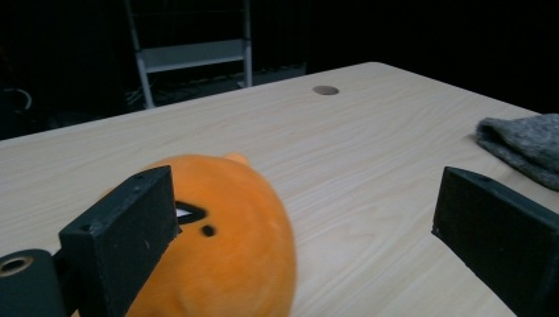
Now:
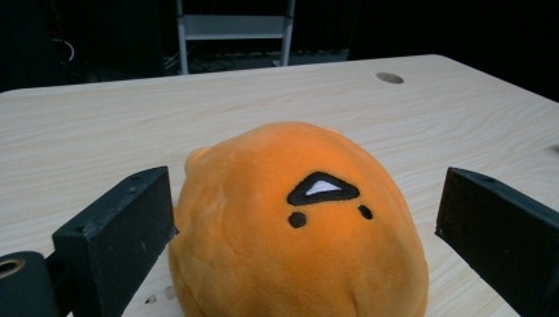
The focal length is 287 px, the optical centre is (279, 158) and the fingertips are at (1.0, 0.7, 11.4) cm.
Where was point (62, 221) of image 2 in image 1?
out of view
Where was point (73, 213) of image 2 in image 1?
out of view
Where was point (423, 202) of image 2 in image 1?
[345, 204]
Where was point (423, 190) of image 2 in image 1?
[346, 193]
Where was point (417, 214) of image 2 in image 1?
[338, 217]
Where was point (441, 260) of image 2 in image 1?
[353, 258]
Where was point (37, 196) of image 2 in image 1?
out of view
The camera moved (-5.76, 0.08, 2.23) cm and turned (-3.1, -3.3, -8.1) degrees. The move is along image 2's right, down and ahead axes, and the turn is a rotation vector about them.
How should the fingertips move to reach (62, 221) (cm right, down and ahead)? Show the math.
In image 1: out of view, so can't triangulate
Depth ≈ 20.8 cm
Right of the camera ≈ -15.9 cm
Down from the camera ≈ 4.6 cm
Offset = (right, down, depth) - fingertips = (-15.9, 4.6, 20.8) - (1.0, 0.7, 11.4) = (-16.9, 3.9, 9.4) cm
Is that point where the fingertips would close? no
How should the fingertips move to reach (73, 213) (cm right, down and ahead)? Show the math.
In image 1: out of view, so can't triangulate
Depth ≈ 21.4 cm
Right of the camera ≈ -15.6 cm
Down from the camera ≈ 4.1 cm
Offset = (right, down, depth) - fingertips = (-15.6, 4.1, 21.4) - (1.0, 0.7, 11.4) = (-16.6, 3.4, 10.0) cm
Is that point where the fingertips would close? no
